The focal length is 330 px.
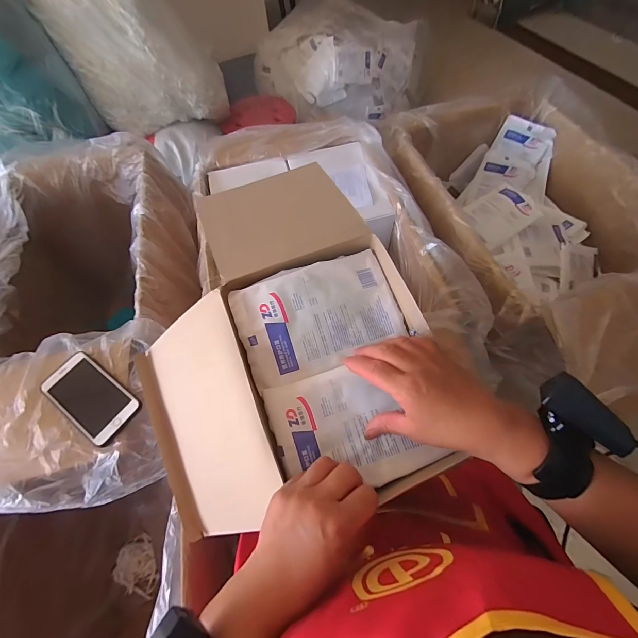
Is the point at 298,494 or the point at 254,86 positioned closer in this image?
the point at 298,494

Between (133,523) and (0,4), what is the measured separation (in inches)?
60.37

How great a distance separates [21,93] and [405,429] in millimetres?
1340

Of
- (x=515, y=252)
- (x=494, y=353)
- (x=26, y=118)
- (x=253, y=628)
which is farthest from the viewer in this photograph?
(x=26, y=118)

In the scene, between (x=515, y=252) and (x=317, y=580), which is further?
(x=515, y=252)

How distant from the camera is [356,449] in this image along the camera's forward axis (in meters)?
0.354

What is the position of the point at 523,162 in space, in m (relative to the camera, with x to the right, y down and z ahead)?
(0.586, -0.449, 0.939)

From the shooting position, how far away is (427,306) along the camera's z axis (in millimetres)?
641

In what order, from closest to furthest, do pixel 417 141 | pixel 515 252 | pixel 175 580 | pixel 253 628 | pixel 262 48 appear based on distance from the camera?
1. pixel 253 628
2. pixel 175 580
3. pixel 515 252
4. pixel 417 141
5. pixel 262 48

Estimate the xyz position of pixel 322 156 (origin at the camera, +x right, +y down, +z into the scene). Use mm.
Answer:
(10, -405, 818)

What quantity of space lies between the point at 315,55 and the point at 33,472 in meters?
1.755

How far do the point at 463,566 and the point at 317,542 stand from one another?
0.106m

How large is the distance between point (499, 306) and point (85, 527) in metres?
1.029

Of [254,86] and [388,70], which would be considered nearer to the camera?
[388,70]

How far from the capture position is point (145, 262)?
2.191 ft

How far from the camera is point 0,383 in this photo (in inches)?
20.51

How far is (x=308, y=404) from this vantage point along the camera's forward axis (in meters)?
0.359

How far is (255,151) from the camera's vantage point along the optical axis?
0.811m

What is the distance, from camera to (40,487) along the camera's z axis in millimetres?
439

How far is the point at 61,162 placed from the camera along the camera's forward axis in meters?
0.819

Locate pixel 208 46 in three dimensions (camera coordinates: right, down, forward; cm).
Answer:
(-54.7, -135.5, 163.3)

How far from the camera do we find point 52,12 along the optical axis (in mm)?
983

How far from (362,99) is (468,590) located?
5.929ft
